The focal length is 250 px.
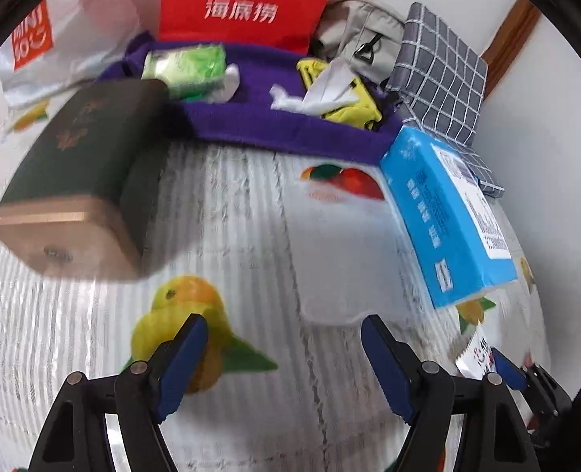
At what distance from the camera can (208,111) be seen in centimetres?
15.7

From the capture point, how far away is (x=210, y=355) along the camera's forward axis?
10.8 centimetres

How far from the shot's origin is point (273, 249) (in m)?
0.152

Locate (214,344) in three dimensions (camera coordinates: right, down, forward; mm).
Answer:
(-39, 55, 112)

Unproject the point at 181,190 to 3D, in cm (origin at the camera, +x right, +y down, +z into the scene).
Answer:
(-7.4, -3.2, 15.5)

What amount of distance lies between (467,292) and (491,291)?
0.104 ft

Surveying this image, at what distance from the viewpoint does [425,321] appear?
0.156m

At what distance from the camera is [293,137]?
0.188 meters

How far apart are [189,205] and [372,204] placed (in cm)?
14.5

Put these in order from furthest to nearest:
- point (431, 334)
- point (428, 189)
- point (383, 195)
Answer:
point (383, 195) → point (428, 189) → point (431, 334)

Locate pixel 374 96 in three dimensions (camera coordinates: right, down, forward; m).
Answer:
(0.095, -0.159, 0.234)

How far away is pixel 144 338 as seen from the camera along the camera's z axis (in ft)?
0.333

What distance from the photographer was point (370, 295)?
153 mm

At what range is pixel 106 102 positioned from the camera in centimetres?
9.7

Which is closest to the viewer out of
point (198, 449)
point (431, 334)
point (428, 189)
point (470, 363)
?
point (198, 449)

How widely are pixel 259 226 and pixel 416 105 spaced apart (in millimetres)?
344

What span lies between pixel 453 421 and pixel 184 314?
21.2cm

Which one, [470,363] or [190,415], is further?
[470,363]

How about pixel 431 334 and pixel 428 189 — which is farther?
pixel 428 189

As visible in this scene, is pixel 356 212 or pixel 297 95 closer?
pixel 356 212

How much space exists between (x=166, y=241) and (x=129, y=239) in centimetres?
4.2

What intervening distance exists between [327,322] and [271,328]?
3.4cm

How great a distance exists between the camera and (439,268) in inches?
6.41
